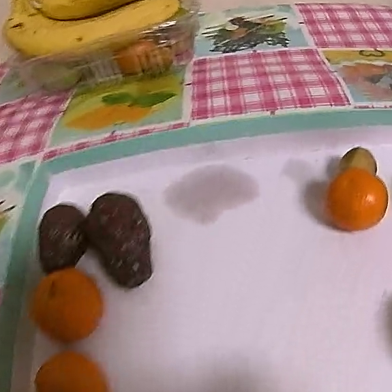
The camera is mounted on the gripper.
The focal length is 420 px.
(1) Does point column 311, row 365 or point column 22, row 139 sit farther from the camera?
Solution: point column 22, row 139
(2) Does point column 144, row 41 or point column 118, row 332 sit farther from the camera?
Solution: point column 144, row 41
(3) Does point column 67, row 140 or point column 21, row 91 sit farther from the camera?
Solution: point column 21, row 91
(4) Point column 106, row 189 is how far from the camera in mm?
Solution: around 288 mm
(5) What's the distance between point column 118, row 332 and point column 22, row 139 in mm?
Solution: around 225 mm
